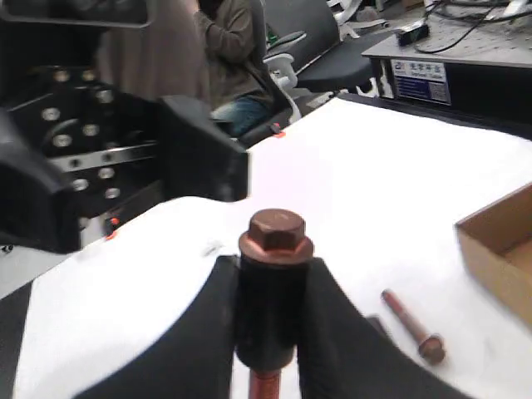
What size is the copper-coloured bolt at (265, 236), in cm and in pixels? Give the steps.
Real size ≈ 1.8 cm
Edge pixels: (240, 236), (305, 236)
Size in pixels = 305 − 240 = 65 px
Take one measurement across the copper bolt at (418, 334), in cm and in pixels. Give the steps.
Real size ≈ 6.7 cm
Edge pixels: (382, 299), (443, 359)
Size in pixels = √((443 − 382)² + (359 − 299)²) = 86 px
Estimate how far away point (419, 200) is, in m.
0.428
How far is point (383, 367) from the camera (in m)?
0.068
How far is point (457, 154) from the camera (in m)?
0.464
